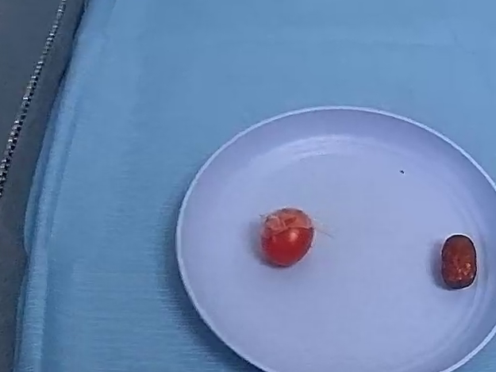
**Question:** A box must be placed so both the dark red date and the red tomato-like fruit located at (x=285, y=237) are to its left in the image. Which one should it sit just beside, the dark red date or the red tomato-like fruit located at (x=285, y=237)?
**Answer:** the dark red date

**Question:** For someone standing across from the camera and looking straight back at it, is the dark red date to the left or right of the red tomato-like fruit located at (x=285, y=237)?
**Answer:** left

**Question:** In a vertically flipped version of this photo, is the blue cloth located at (x=328, y=55) on the left or right?
**Answer:** right

**Question:** Is the blue cloth located at (x=328, y=55) neither right of the centre nor in the exact middle of the photo?
**Answer:** no

